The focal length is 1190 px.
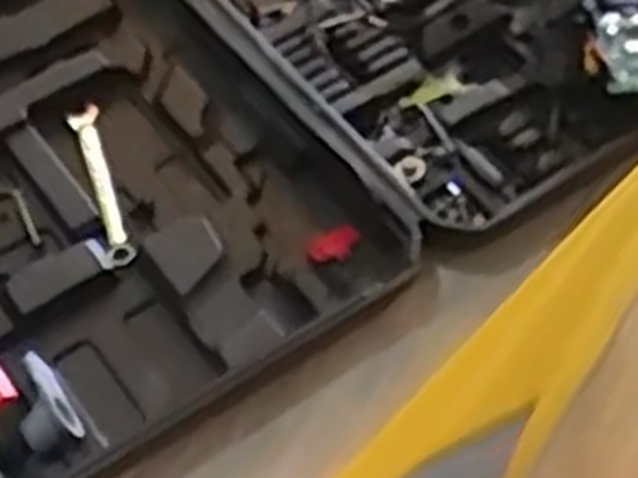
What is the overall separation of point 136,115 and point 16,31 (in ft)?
0.400

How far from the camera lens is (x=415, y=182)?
854 millimetres

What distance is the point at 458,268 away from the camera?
83.3 centimetres

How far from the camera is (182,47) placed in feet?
2.970

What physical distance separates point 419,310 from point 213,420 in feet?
0.503

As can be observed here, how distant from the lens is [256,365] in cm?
77.4

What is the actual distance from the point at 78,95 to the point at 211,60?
4.10 inches

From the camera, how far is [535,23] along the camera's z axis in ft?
2.955

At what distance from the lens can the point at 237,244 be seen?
32.45 inches

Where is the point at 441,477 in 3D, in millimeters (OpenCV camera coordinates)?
(29, 56, 287)

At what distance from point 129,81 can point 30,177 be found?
0.366 ft

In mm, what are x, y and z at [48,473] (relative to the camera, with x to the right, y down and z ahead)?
(-168, 147, 728)

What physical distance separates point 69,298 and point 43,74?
0.624 feet

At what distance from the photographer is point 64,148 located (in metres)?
0.865

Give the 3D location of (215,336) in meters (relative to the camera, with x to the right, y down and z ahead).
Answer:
(-0.068, 0.064, 0.780)

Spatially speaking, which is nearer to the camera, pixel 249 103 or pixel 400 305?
pixel 400 305

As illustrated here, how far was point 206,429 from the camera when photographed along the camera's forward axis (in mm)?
768

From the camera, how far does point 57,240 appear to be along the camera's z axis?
0.813 m

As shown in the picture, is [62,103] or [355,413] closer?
[355,413]

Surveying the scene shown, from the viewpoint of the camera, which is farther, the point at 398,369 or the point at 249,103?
the point at 249,103

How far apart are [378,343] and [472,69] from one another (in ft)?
0.797
